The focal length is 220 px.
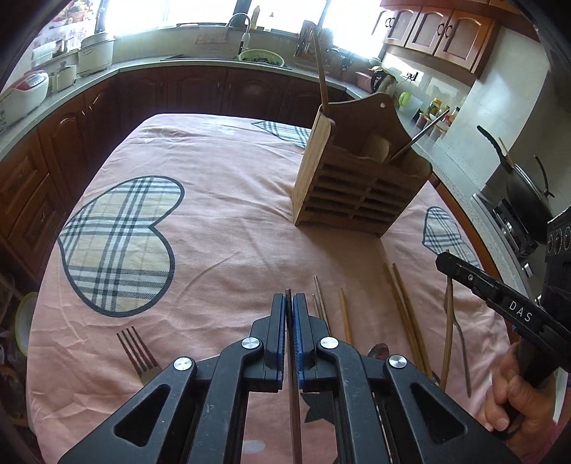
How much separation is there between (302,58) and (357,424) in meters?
1.798

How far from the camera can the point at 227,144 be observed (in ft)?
1.183

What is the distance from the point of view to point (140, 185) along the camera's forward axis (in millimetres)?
251

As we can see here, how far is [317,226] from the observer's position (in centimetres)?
29.2

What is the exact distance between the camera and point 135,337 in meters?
0.144

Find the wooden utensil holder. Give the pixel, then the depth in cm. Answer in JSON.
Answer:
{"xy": [360, 189], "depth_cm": 24.4}

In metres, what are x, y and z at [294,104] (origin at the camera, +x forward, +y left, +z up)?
(1.150, -0.031, 0.860)

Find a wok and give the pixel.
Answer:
(525,193)

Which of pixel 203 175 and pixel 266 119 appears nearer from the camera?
pixel 203 175

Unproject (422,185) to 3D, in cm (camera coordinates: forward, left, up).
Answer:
(23.9, -17.2, 7.6)

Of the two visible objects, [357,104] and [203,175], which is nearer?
[357,104]

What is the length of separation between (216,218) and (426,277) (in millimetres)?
317

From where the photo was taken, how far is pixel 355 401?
1.81 inches

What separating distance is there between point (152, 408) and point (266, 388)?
0.039 meters

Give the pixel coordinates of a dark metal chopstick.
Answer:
(293,410)

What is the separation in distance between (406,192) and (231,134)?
33.7 centimetres

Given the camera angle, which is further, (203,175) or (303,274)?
(203,175)

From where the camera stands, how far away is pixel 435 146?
770 millimetres

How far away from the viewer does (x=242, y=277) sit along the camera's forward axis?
0.706 ft

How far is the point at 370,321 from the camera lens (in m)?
0.224
